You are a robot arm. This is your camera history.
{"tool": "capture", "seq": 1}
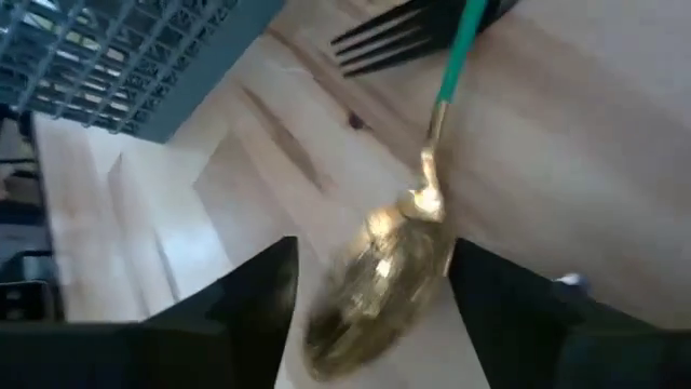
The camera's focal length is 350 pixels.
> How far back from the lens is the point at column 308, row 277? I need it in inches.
5.7 in
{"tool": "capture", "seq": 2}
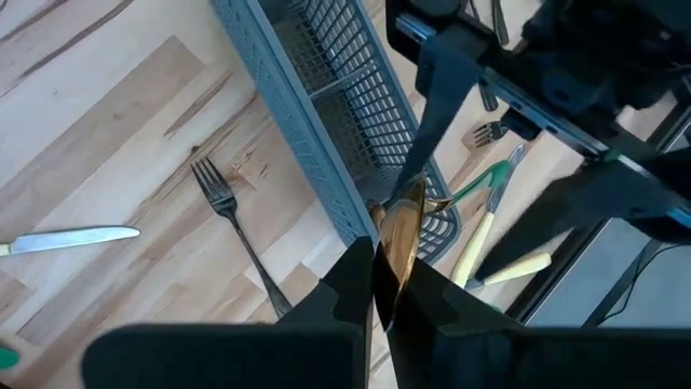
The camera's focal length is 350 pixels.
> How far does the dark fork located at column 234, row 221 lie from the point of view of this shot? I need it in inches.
15.0 in
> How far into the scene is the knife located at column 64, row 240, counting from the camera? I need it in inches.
13.4 in
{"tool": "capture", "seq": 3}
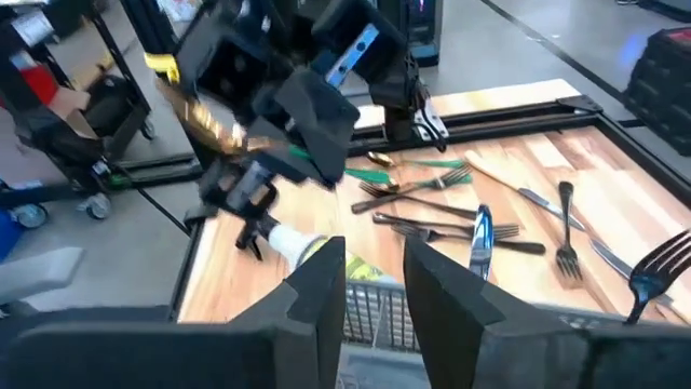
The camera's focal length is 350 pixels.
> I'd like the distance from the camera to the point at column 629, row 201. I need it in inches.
20.3 in
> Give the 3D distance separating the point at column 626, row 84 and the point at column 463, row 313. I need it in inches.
108.7 in
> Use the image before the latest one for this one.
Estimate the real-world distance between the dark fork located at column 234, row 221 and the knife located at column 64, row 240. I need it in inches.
6.3 in
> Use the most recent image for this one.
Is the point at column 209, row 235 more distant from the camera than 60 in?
no
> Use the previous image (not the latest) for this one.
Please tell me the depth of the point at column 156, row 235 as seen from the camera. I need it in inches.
14.3 in
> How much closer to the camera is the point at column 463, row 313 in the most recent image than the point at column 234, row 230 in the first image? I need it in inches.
4.4 in
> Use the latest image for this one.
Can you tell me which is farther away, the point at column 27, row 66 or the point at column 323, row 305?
the point at column 27, row 66
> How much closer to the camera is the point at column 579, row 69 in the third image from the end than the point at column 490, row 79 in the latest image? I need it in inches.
89.5 in
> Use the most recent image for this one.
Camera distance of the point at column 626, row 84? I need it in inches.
83.8 in
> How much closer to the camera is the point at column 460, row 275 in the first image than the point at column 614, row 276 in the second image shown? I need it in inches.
57.7 in
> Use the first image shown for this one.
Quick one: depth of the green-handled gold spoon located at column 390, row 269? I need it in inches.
4.6 in
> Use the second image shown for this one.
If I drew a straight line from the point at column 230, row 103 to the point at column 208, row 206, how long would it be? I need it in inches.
4.4 in
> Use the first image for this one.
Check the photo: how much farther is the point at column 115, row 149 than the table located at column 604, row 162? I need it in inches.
7.3 in
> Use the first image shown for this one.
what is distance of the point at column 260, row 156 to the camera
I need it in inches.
6.9 in
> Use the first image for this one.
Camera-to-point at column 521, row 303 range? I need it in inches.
2.8 in
